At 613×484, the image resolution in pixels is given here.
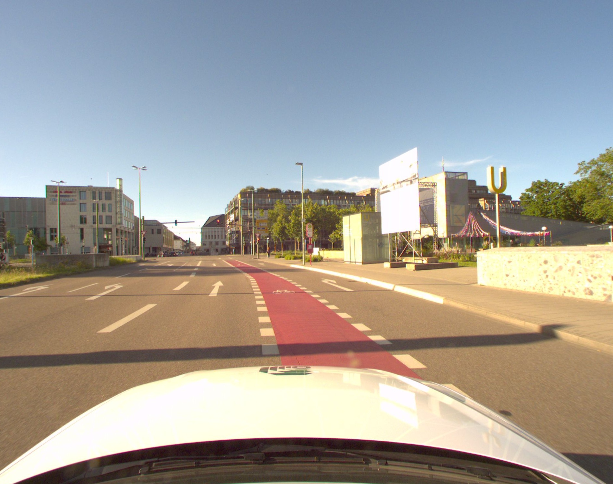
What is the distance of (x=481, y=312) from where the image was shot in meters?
7.48

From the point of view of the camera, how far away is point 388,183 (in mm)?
21360

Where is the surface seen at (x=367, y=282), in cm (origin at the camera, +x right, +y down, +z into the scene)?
(256, 175, 1389)

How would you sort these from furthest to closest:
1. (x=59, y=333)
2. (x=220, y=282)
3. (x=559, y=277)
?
(x=220, y=282), (x=559, y=277), (x=59, y=333)

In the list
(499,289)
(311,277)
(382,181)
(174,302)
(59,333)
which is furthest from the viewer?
(382,181)

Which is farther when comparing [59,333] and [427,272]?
[427,272]

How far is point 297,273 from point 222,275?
15.7 ft

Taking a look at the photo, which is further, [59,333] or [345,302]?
[345,302]

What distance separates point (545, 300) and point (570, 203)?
83.8 m

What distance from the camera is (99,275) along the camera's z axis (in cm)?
1724

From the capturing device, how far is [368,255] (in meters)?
25.8

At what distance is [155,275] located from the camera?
56.9 feet

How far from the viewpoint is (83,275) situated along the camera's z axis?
57.7 ft

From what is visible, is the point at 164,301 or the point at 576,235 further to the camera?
the point at 576,235

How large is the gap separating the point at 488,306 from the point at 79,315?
31.2 feet

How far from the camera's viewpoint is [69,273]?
55.9ft

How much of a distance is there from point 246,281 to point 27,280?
9652 mm

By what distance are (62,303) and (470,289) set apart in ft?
40.2

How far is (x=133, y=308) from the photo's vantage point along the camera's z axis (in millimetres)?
7730

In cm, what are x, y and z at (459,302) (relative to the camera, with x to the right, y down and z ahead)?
(384, 151, 832)

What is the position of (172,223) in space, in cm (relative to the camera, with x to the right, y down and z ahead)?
(-1979, -273, 4451)

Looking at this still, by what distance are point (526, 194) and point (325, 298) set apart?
89.7m

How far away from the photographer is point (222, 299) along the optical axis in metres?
9.20
